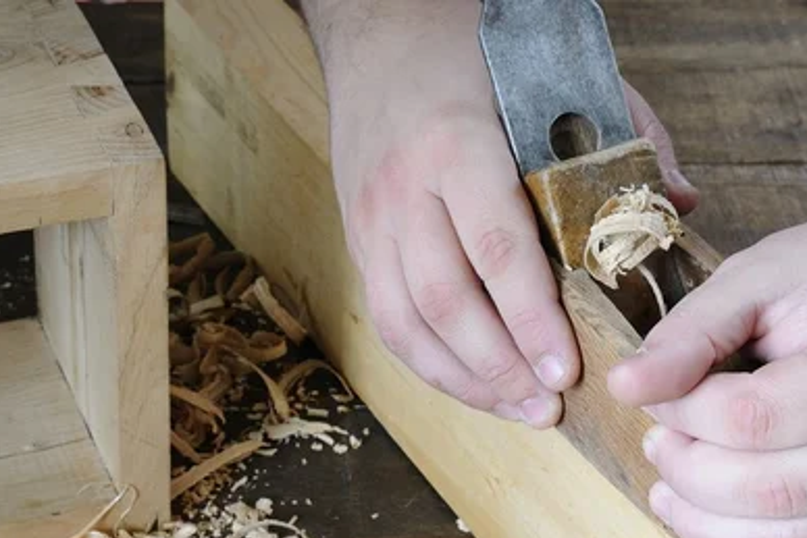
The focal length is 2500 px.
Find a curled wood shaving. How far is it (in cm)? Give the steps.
Position in the image: (631, 237)
Edges: (608, 285), (652, 192)
Apparent span = √((652 - 608)² + (285 - 192)²) = 103 px
True span ≈ 2.9 cm
Distance = focal length · true span / apparent span = 2500 · 2.9 / 103 = 70.4 cm
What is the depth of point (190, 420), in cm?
88.2
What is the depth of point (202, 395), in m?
0.888
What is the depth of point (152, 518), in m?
0.838
